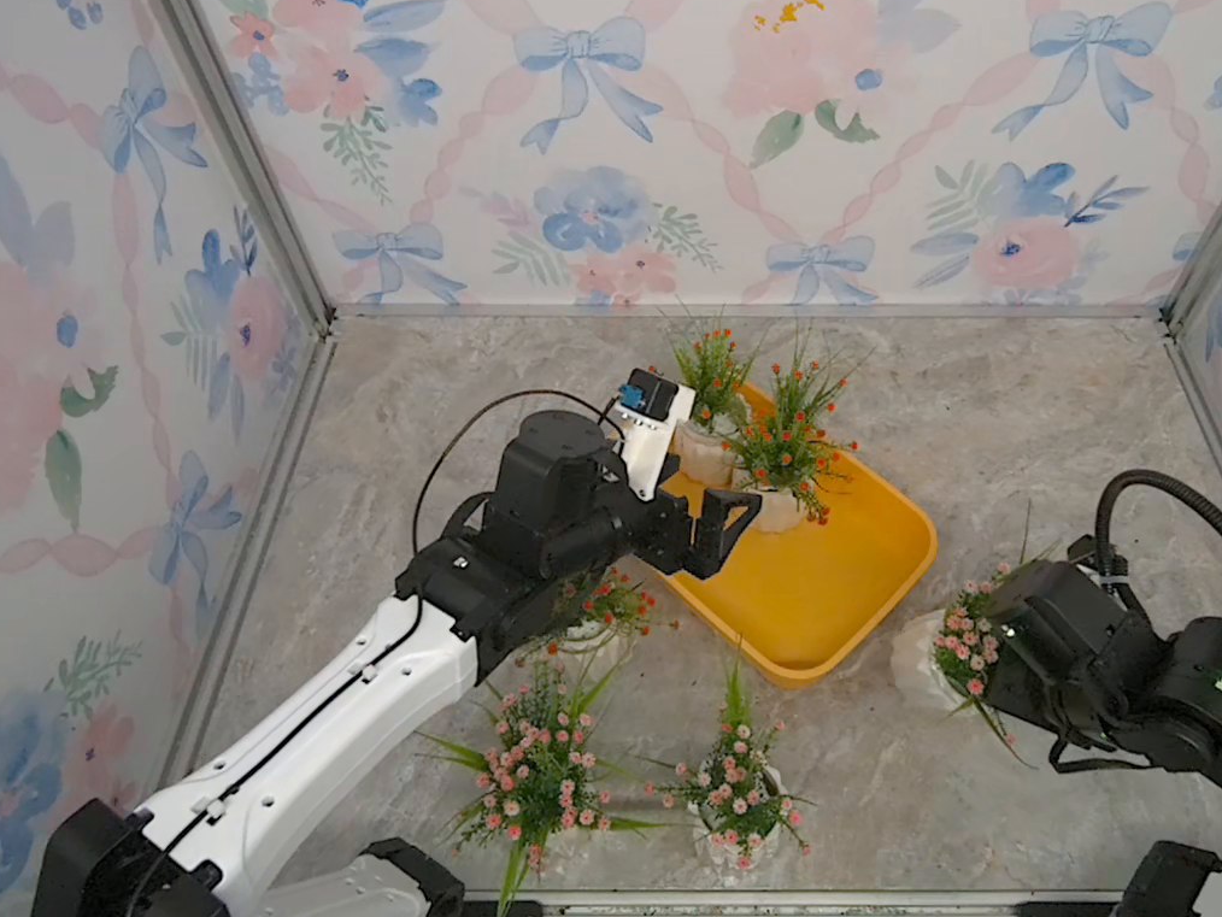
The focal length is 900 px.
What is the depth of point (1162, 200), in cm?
113.0
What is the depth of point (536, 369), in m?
1.172
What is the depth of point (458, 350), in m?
1.188
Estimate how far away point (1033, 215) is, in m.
1.152
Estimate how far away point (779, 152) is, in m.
1.078
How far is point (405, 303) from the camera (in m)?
1.252
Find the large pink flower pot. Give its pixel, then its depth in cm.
(541, 777), 69.3 cm
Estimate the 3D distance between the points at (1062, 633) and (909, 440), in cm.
55.5
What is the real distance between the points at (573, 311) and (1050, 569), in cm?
82.5
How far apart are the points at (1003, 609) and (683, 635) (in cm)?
43.1
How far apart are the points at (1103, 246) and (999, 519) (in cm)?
41.7
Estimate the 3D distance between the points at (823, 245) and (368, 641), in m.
0.834
